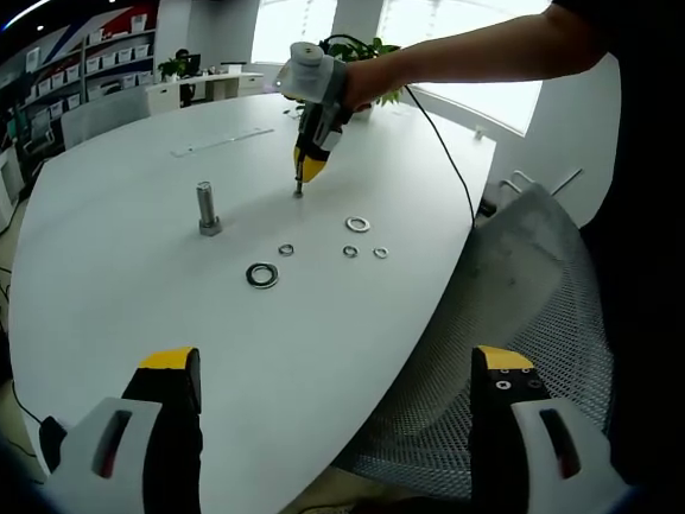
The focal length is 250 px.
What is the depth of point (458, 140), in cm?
106.8
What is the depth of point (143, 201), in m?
0.333
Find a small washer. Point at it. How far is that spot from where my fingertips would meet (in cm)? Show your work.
Where the fingertips would meet: pixel (335, 360), depth ≈ 11.6 cm
Small washer: pixel (255, 267), depth ≈ 27.0 cm
Forward = object depth - fingertip depth = 27.0 - 11.6 = 15.4 cm
Right of the fingertips ≈ -8.4 cm
Down from the fingertips ≈ -3.1 cm
Total distance = √(forward² + right² + down²) = √(15.4² + (-8.4)² + (-3.1)²) = 17.8 cm
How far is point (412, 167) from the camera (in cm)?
59.1
